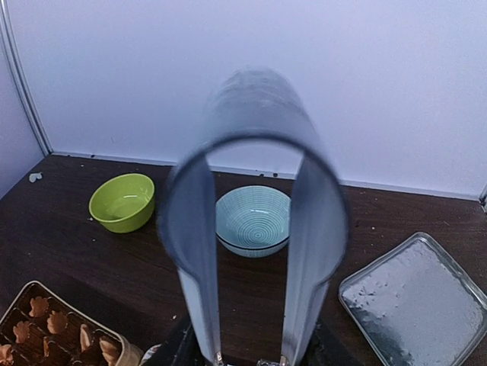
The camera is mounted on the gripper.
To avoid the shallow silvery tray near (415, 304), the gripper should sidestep left.
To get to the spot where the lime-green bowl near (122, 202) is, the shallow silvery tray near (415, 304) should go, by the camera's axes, 431 millimetres to the left, 120 millimetres up and 160 millimetres forward.
